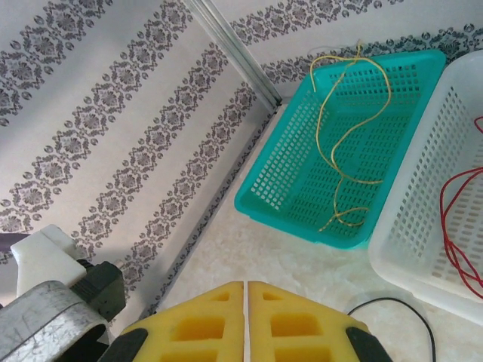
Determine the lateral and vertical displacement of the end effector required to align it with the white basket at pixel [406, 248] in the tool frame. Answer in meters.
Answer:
0.21 to the right; 0.17 down
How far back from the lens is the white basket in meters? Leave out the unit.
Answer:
0.38
